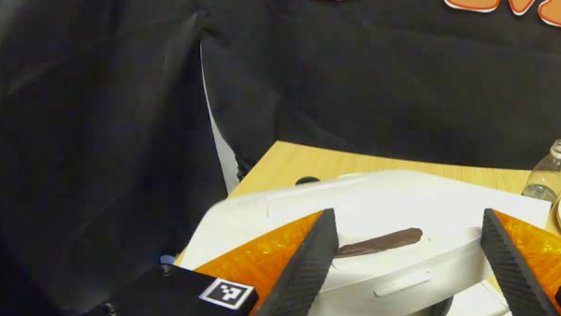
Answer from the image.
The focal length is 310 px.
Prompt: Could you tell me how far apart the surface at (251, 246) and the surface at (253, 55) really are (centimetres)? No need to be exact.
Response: 77 cm

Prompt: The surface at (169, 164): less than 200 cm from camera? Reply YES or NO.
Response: YES

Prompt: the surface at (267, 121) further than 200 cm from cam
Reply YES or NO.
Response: NO

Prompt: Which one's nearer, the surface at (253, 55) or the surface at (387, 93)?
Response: the surface at (387, 93)

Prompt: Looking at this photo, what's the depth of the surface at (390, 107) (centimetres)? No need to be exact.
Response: 67 cm

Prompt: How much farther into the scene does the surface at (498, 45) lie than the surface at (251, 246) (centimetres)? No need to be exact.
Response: 30 cm

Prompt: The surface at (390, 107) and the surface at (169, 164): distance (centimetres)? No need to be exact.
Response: 66 cm

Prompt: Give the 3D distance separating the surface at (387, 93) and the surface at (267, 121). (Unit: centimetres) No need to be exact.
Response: 43 cm

